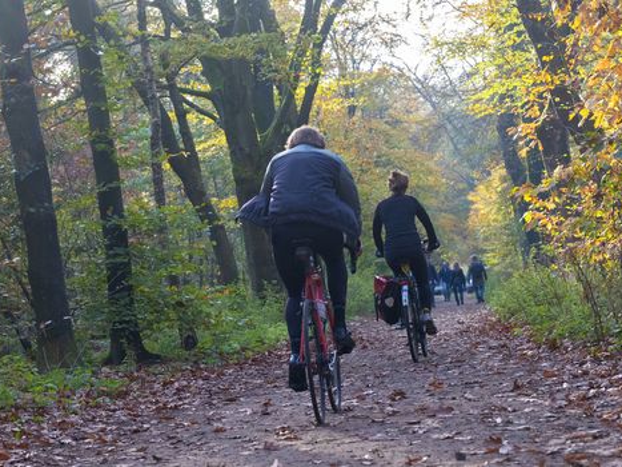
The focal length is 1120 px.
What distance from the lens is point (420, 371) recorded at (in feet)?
36.6

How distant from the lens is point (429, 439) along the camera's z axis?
6.72 metres

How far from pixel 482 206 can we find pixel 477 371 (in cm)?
4027

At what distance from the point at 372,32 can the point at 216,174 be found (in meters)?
12.8

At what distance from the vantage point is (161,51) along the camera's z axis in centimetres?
1901

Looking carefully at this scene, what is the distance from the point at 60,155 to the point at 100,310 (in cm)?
389

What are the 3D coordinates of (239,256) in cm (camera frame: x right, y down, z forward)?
(-255, 83, 3948)

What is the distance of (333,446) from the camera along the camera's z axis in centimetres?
673

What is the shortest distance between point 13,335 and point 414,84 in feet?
74.3

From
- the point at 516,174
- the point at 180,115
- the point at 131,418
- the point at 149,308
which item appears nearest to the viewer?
the point at 131,418

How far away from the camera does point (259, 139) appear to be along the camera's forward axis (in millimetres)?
23042

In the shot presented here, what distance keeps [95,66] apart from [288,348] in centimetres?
507

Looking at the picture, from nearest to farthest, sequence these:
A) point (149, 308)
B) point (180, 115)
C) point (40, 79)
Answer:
1. point (149, 308)
2. point (40, 79)
3. point (180, 115)

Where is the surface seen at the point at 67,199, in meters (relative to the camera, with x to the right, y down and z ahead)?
(-3.76, -0.52, 17.05)

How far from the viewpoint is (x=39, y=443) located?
26.8 ft

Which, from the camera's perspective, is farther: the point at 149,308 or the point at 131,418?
the point at 149,308

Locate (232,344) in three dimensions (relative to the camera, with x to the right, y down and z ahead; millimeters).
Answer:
(-1130, 1598, 16023)

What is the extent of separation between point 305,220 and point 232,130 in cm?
1515

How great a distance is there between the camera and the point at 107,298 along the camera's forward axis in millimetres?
14132

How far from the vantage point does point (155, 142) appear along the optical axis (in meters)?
16.9

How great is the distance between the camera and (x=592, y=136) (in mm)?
9305

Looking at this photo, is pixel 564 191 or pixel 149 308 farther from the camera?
pixel 149 308

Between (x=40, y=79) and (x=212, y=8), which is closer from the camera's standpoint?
(x=40, y=79)
